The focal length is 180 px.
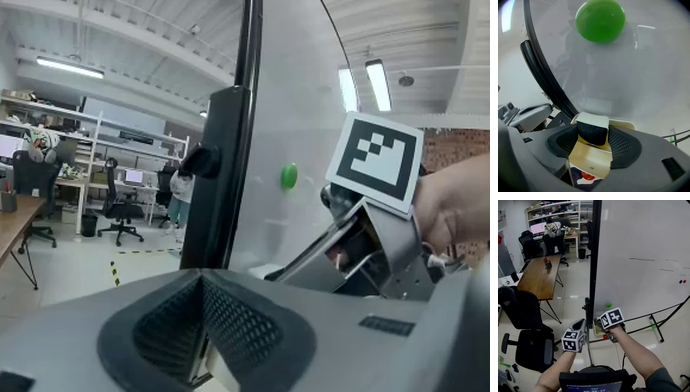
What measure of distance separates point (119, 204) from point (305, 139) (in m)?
2.967

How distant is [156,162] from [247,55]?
535.5cm

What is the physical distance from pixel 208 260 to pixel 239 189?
64mm

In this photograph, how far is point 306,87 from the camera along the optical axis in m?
0.289

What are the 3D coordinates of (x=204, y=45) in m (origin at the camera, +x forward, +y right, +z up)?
(2.175, -0.515, 2.312)

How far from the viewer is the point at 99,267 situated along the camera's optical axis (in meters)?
1.559

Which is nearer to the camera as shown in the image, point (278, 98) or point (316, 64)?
point (278, 98)

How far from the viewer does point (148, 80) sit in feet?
10.350

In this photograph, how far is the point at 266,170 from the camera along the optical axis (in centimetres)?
21.1

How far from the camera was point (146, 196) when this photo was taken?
13.458 ft

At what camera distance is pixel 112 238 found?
2269mm

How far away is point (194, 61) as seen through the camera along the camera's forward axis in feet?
7.718

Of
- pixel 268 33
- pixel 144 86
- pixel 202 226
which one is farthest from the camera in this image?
pixel 144 86

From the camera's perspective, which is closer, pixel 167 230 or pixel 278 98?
pixel 278 98

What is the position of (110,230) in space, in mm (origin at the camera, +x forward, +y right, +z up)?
(2274, -2060, -596)

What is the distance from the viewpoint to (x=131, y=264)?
188.8cm

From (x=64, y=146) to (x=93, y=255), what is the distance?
207.4 cm

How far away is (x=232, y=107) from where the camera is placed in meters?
0.131

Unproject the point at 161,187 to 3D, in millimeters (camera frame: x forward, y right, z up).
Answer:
(3615, -1816, 164)

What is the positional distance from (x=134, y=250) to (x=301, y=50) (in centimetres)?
279.9

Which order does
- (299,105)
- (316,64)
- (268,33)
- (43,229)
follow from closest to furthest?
(268,33) < (299,105) < (316,64) < (43,229)

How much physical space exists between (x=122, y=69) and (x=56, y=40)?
4.816 feet

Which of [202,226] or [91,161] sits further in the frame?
[91,161]
